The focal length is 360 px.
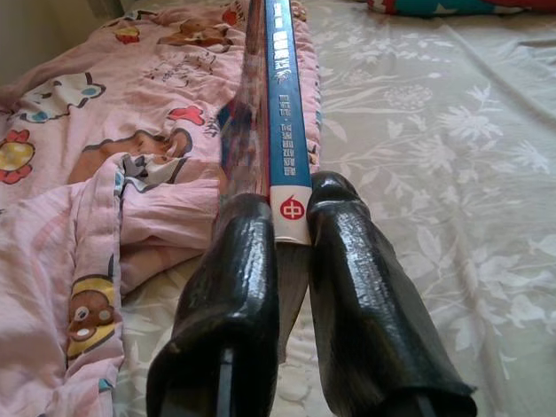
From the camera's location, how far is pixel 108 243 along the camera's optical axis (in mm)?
360

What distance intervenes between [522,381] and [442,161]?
296 millimetres

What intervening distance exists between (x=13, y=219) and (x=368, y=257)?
43.6 centimetres

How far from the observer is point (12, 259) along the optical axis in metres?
0.338

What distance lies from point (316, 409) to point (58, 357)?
0.224 meters

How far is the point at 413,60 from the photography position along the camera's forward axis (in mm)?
730

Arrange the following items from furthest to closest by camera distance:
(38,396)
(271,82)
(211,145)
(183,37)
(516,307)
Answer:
(183,37) → (211,145) → (516,307) → (38,396) → (271,82)

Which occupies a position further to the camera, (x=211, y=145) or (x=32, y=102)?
(x=32, y=102)

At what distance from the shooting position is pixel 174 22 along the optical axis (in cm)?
95.2

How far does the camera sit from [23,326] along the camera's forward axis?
0.991ft

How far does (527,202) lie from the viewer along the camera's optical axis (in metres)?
0.427

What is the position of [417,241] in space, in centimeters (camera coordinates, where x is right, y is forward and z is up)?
(15.5, 39.8, -3.7)

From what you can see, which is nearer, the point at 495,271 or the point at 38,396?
the point at 38,396

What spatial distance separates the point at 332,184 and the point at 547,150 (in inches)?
21.74

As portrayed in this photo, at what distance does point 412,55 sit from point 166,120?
0.530m

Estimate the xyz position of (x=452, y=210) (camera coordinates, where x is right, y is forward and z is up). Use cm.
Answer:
(21.0, 42.8, -0.3)

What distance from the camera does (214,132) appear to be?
54.8 centimetres

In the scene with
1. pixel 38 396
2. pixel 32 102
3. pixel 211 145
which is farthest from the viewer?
pixel 32 102

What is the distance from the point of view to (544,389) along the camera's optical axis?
0.283 m

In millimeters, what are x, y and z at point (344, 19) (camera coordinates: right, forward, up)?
(174, 925, 498)

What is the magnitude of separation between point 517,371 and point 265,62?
1.053 feet

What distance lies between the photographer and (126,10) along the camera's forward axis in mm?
1275

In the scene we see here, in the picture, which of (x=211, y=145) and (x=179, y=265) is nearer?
(x=179, y=265)
